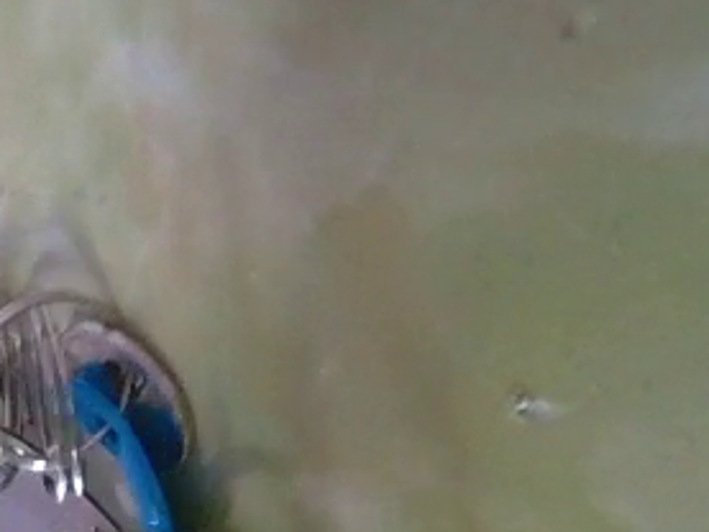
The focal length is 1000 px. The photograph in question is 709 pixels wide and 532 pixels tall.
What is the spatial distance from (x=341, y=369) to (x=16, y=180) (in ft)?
0.140

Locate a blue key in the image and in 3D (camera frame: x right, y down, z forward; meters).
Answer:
(126, 443), at (-0.024, 0.019, 0.102)

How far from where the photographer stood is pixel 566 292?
0.065 meters

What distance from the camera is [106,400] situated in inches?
4.03

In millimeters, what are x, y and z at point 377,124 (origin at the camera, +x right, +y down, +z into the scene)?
(1, -9, 69)

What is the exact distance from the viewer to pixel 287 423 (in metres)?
0.089

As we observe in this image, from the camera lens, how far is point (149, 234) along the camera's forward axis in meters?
0.090

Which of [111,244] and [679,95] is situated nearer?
[679,95]

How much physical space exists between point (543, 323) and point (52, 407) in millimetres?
66

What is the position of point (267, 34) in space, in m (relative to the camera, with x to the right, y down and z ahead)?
(-0.006, -0.016, 0.071)

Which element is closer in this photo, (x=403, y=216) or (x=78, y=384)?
(x=403, y=216)

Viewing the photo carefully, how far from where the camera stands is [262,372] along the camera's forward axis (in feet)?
0.291

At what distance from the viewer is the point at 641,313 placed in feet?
0.205

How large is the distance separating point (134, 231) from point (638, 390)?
1.87 inches

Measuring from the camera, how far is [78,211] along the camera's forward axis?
0.314ft

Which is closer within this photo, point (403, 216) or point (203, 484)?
point (403, 216)

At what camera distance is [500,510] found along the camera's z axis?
0.077 m
